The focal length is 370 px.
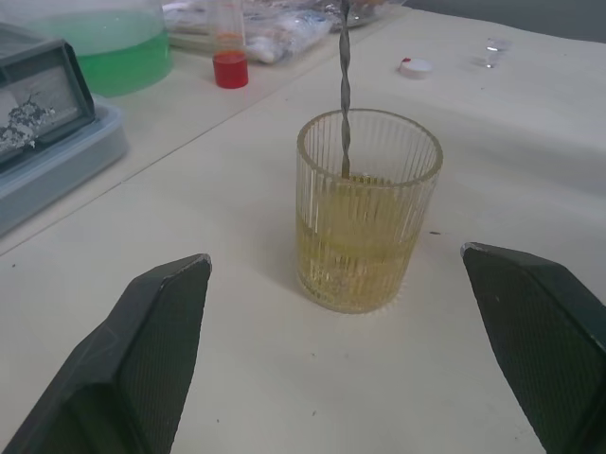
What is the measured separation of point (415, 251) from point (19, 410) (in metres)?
0.228

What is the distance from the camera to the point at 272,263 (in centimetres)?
23.8

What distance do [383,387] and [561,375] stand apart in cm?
12.6

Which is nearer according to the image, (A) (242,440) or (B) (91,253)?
(A) (242,440)

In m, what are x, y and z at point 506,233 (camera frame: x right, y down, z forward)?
(0.140, 0.005, 0.256)

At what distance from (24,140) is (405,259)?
0.270m

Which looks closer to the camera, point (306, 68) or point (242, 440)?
point (242, 440)

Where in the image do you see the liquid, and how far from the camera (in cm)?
(352, 260), 18.5 cm

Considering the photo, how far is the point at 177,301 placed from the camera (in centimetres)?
7.7

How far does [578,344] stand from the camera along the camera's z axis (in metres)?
0.060

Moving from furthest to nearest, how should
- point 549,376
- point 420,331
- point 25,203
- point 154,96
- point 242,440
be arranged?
point 154,96 > point 25,203 > point 420,331 > point 242,440 > point 549,376

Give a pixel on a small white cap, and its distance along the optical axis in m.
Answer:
(415, 66), 0.444 m

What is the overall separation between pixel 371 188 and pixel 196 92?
32.0 cm

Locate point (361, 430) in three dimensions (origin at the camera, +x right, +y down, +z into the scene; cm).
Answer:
(2.6, 9.1, 16.4)

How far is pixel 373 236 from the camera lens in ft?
0.575

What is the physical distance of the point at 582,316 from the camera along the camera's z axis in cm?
6.1

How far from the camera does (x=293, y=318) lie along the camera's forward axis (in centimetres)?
20.9

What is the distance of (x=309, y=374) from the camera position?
0.185m

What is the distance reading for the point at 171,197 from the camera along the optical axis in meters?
0.285
